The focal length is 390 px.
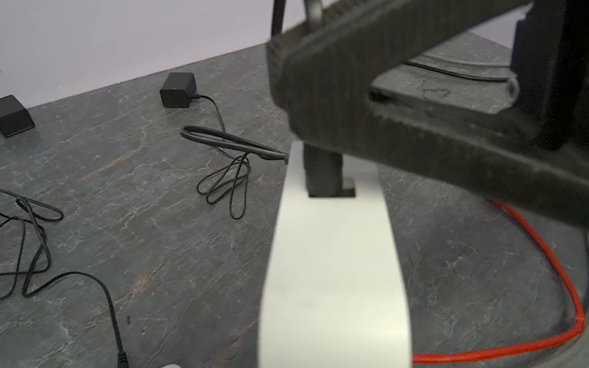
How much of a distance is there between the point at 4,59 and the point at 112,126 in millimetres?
171

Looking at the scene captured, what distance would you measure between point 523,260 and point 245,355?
260 millimetres

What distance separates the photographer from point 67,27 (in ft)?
1.891

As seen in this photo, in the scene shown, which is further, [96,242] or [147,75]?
[147,75]

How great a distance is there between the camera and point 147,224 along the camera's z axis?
40.3 cm

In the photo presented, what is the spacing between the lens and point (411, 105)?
8.0 centimetres

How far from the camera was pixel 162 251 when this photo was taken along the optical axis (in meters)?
0.377

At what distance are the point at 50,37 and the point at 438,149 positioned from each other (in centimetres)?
64.1

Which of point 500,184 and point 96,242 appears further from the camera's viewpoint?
point 96,242

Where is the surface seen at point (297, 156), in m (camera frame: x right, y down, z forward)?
(0.001, -0.006, 0.097)

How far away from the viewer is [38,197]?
43.7cm

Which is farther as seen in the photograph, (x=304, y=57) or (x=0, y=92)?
(x=0, y=92)

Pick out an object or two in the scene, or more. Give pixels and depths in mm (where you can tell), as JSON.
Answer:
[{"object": "red cable", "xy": [579, 318]}, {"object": "white switch", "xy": [335, 319], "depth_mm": 57}, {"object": "black plug", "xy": [325, 177], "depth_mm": 81}]

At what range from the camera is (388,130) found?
0.232 feet

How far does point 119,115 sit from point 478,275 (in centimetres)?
47.9

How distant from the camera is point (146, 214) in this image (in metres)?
0.412

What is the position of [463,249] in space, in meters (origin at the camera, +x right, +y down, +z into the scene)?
(0.162, 0.059, 0.361)

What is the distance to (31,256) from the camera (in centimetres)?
38.0
